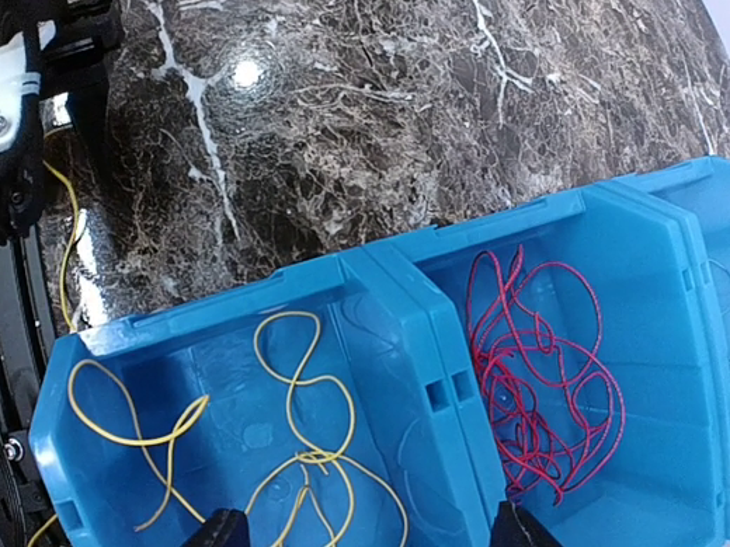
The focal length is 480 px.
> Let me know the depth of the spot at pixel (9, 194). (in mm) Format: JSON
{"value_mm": 124}
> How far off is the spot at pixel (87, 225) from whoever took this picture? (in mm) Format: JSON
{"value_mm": 246}
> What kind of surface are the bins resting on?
They are on a glossy, dark brown marble-patterned surface with pale veins.
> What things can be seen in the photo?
There are blue plastic bins, yellow cords, a tangled red cord and some dark robot or gripper parts.
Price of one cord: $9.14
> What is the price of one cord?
$9.14
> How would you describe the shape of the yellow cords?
Loose, curving loops
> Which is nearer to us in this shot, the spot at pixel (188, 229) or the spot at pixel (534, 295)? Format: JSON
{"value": "spot at pixel (188, 229)"}
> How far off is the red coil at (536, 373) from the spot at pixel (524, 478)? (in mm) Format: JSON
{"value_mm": 72}
